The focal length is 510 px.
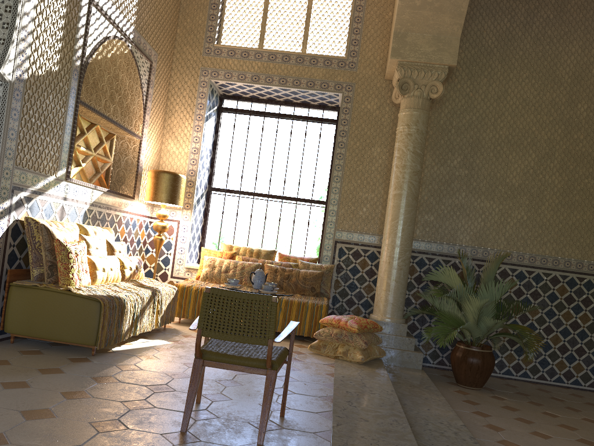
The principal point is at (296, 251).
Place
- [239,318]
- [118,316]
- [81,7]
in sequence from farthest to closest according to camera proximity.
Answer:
[81,7]
[118,316]
[239,318]

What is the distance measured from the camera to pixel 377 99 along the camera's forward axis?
10.6 meters

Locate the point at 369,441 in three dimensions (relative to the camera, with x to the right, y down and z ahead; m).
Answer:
(0.65, 1.69, 4.60)

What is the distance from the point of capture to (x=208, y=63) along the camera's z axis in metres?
10.9

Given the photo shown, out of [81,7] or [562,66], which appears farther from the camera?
[562,66]

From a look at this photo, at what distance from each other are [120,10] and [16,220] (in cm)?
407

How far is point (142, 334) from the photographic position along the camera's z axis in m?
8.01

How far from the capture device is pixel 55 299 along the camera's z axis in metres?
6.24

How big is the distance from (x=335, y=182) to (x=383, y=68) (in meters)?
2.53

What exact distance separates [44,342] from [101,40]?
4.60 meters

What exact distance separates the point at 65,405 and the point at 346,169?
747 centimetres

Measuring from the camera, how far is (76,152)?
8082mm

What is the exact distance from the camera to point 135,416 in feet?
14.5

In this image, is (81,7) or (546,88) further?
(546,88)

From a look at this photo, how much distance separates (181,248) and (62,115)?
13.9ft

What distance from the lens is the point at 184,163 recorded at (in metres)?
10.9

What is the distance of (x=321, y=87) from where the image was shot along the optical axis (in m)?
10.7

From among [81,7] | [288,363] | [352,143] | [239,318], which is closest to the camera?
[239,318]

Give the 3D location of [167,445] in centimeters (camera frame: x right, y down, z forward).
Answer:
(-98, 147, 390)

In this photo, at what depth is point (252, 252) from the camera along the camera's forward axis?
10.5m

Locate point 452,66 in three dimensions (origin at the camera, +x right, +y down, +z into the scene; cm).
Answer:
(286, -340, 943)

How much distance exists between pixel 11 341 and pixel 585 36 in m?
11.4

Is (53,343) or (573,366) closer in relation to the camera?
(53,343)
